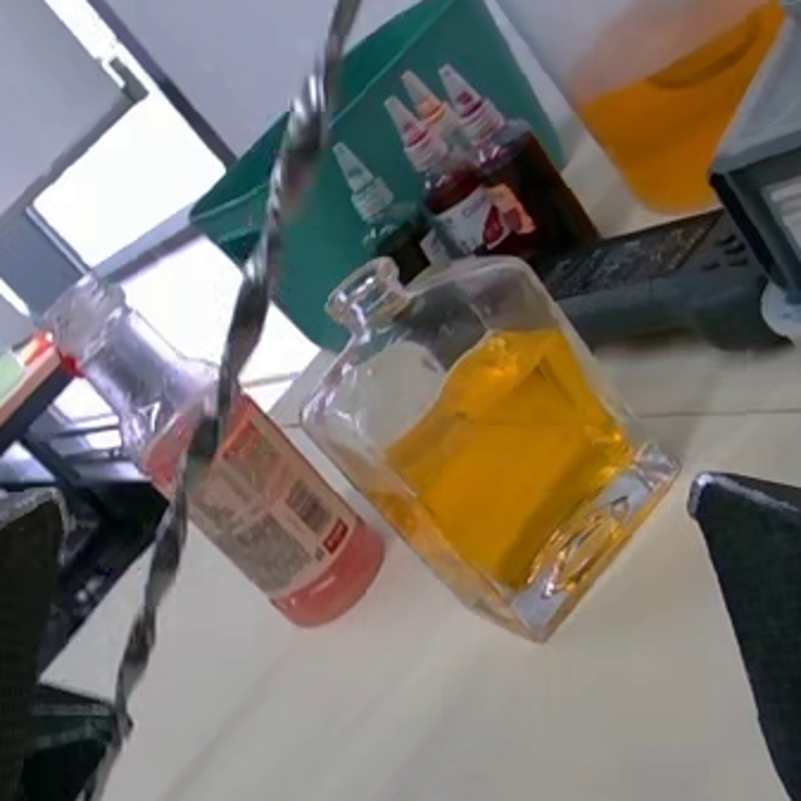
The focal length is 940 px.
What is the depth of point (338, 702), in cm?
39.8
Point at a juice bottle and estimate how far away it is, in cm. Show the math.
Location: (514, 162)
Edge pixels: (486, 176), (538, 142)
Apparent size = √((538 − 486)² + (176 − 142)²) = 62 px
Actual size ≈ 3.3 cm
Distance from the camera = focal length × actual size ÷ apparent size = 940 × 3.3 ÷ 62 = 50.0 cm
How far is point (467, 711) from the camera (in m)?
0.345
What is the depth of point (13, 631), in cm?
8.5
